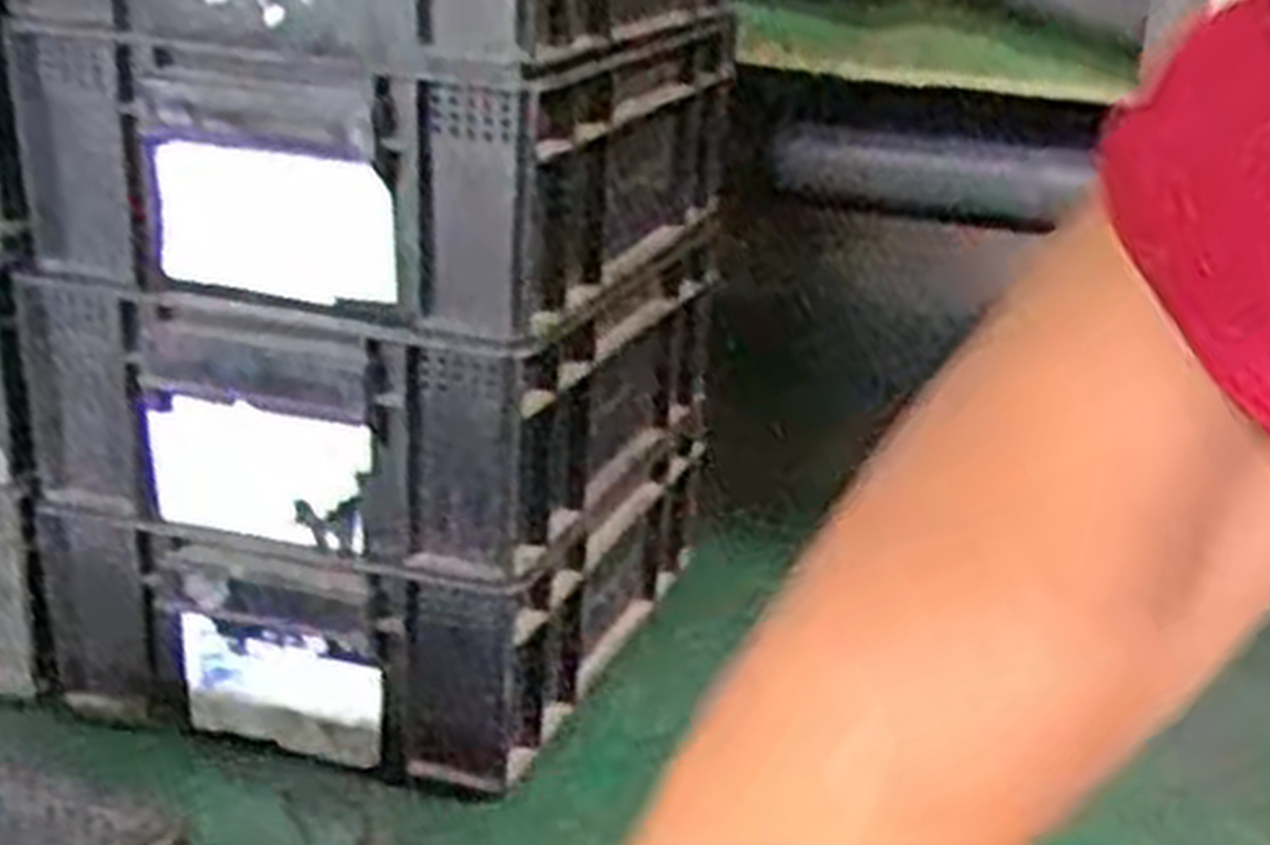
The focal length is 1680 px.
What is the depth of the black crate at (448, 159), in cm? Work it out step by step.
Opposite edges: (25, 191), (720, 177)
Real size ≈ 34.1 cm
Size in pixels = sqrt((720 - 25)^2 + (191 - 177)^2) = 695 px
Distance = focal length * real size / size in pixels = 1680 * 34.1 / 695 = 82.4 cm
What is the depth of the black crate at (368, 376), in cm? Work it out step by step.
Opposite edges: (32, 435), (700, 394)
Real size ≈ 35.1 cm
Size in pixels = sqrt((700 - 32)^2 + (435 - 394)^2) = 669 px
Distance = focal length * real size / size in pixels = 1680 * 35.1 / 669 = 88.1 cm
